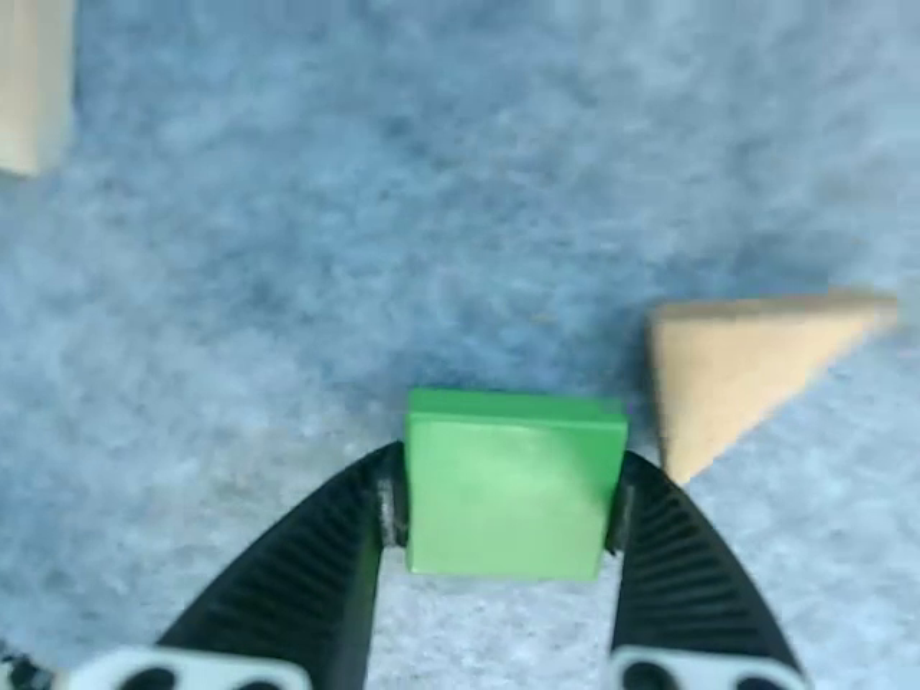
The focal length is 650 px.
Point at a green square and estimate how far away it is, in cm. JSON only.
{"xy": [515, 483], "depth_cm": 11.0}
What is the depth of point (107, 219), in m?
0.109
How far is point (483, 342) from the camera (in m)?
0.116
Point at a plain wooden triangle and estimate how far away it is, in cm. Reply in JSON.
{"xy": [739, 368], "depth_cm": 10.9}
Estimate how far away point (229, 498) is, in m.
0.134
